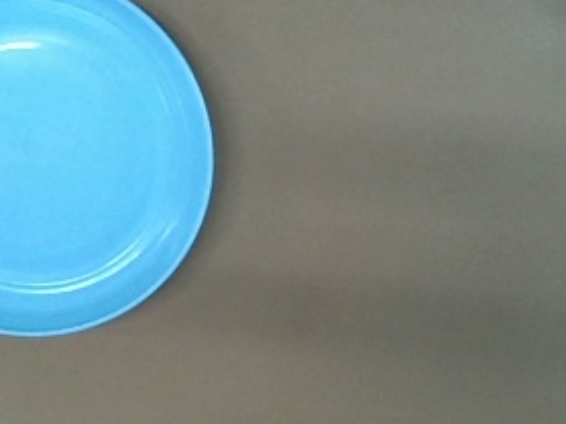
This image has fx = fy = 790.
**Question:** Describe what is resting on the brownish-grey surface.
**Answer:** A blue plate on the surface

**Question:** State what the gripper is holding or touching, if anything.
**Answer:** No gripper is in view, and nothing is seen being held or touched.

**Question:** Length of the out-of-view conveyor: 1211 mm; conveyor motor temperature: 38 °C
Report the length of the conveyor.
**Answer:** 1211 mm

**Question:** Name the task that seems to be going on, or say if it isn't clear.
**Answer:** Unclear, possibly handling a plate

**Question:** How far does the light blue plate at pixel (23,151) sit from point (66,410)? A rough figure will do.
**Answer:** Best guess: 162 mm.

